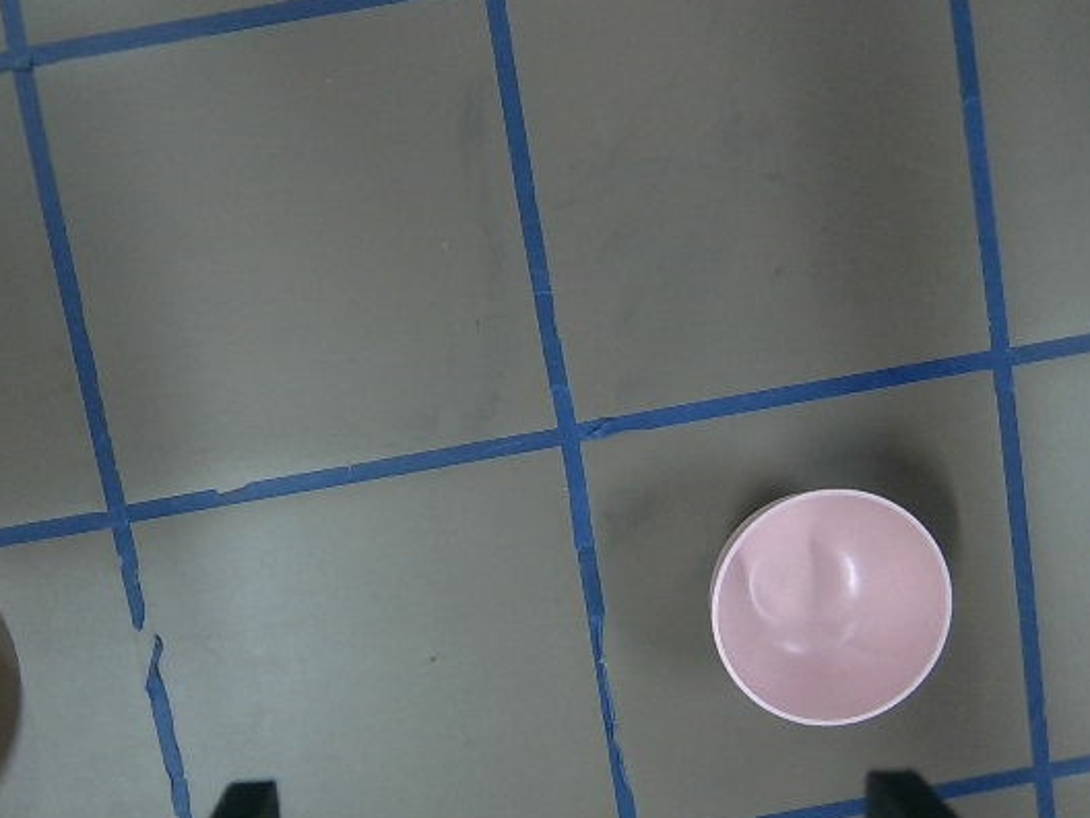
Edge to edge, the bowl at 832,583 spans 12 centimeters.
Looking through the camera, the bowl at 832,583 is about 53 centimeters away.
